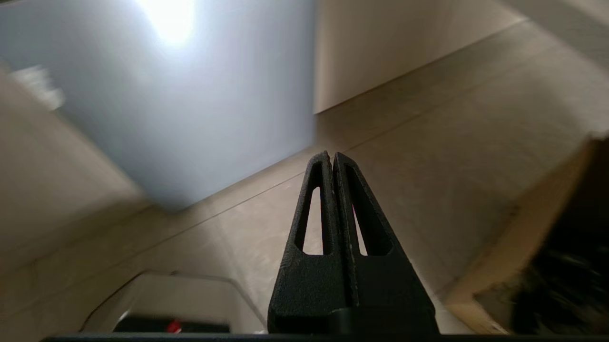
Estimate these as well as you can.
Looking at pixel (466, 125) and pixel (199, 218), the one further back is pixel (466, 125).
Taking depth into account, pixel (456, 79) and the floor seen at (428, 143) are 1.3 feet apart.
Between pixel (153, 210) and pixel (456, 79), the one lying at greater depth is pixel (456, 79).
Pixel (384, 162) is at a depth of 4.0 feet.
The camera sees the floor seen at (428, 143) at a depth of 4.1 feet.
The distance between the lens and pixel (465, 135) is 4.2 feet.
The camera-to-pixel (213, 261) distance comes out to 3.5 feet.
